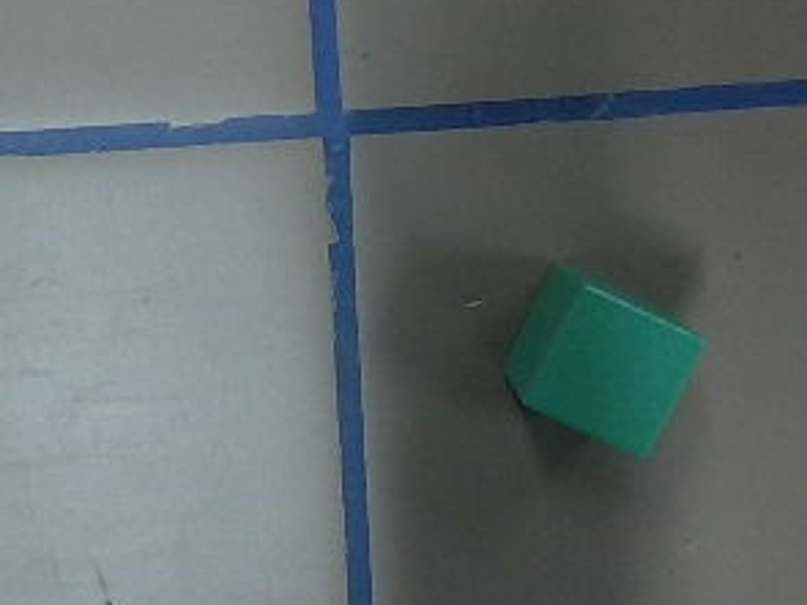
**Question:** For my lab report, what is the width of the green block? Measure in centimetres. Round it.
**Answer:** 7

